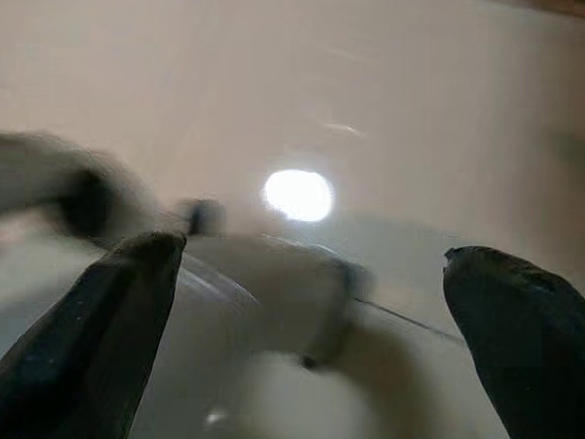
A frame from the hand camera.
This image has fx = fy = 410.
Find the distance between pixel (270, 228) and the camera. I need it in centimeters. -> Approximately 66.1 centimeters
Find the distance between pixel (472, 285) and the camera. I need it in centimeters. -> Approximately 9.2 centimeters
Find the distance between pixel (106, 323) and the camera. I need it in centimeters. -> Approximately 6.4 centimeters
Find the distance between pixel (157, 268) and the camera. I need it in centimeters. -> Approximately 8.7 centimeters
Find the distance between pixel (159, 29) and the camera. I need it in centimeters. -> Approximately 83.7 centimeters
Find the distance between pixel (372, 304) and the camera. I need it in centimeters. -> Approximately 59.9 centimeters
